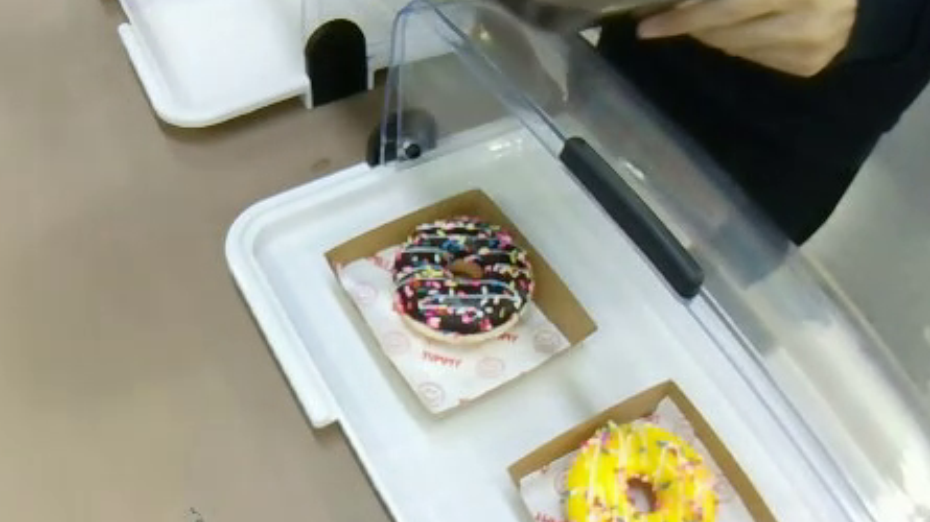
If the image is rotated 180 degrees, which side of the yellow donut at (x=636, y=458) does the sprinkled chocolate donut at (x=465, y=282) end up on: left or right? right
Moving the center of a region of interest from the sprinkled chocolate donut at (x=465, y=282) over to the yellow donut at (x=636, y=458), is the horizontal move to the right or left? right
